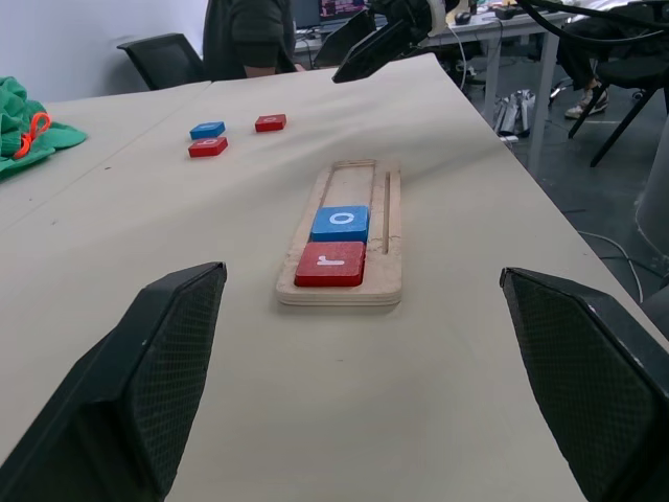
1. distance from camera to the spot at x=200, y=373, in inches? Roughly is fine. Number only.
3
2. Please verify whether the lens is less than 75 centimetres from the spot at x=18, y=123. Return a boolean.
true
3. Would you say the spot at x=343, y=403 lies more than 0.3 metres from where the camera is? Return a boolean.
false
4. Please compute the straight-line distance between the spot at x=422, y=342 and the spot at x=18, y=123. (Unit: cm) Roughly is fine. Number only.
52
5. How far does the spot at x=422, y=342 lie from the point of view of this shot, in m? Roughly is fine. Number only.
0.16
